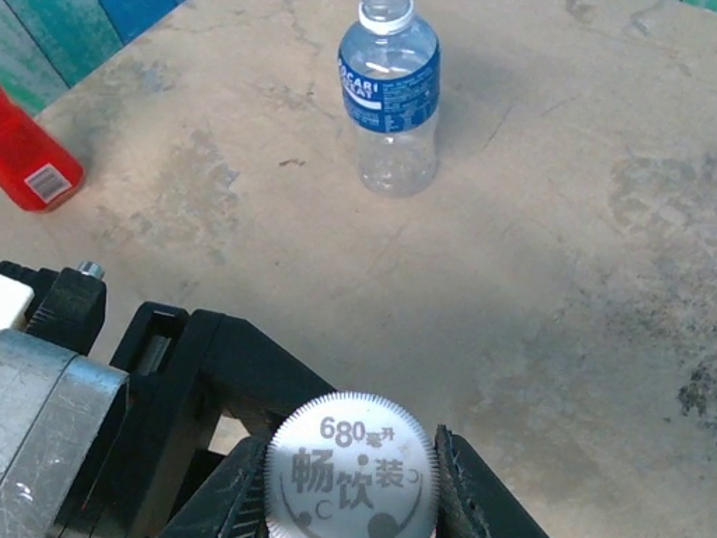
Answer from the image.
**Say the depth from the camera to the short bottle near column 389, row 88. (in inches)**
The depth is 13.0 in.

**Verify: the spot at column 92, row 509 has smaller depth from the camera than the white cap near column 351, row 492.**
nope

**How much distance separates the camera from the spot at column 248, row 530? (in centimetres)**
The spot at column 248, row 530 sits about 7.4 cm away.

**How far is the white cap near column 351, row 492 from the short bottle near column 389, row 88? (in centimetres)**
About 28.4 cm apart.

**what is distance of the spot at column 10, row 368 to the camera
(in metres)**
0.085 m or so.

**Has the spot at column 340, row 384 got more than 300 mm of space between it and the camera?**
yep

